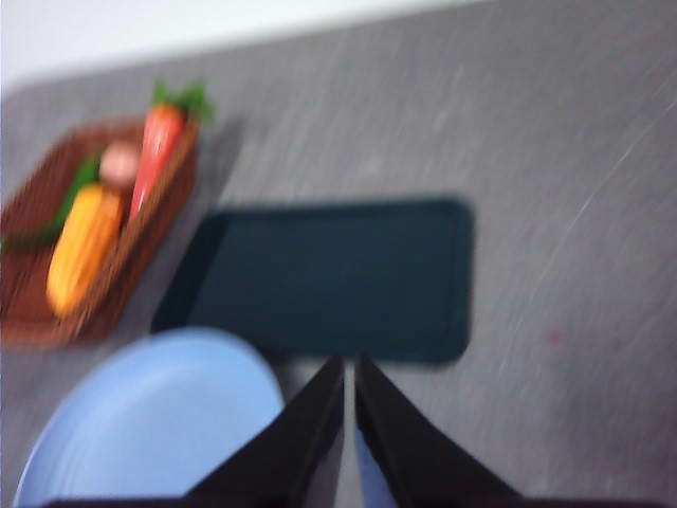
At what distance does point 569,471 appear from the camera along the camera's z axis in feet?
0.886

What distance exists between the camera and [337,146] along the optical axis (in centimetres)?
51.2

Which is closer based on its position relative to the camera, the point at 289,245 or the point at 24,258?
the point at 289,245

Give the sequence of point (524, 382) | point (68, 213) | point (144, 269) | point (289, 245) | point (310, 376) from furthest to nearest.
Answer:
point (68, 213)
point (144, 269)
point (289, 245)
point (310, 376)
point (524, 382)

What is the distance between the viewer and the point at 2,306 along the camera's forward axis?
1.556 feet

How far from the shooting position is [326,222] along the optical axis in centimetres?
43.9

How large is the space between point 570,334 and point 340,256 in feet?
0.610

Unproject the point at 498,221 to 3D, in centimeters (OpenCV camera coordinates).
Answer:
(12.4, -2.5, 39.1)

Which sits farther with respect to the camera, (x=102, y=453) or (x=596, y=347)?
(x=102, y=453)

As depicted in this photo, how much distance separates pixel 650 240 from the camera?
0.345 metres

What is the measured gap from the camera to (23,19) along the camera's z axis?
79.3 cm

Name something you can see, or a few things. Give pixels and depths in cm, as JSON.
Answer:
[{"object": "plate", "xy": [149, 414], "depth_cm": 36.9}]

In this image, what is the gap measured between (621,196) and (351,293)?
0.736 feet

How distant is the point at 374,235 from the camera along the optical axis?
413 millimetres

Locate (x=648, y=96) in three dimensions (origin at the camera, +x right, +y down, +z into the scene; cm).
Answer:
(27.2, -14.0, 43.1)

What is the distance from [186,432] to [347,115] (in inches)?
14.32

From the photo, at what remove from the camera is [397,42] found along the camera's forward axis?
610 mm

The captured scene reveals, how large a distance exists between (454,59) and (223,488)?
1.853 feet
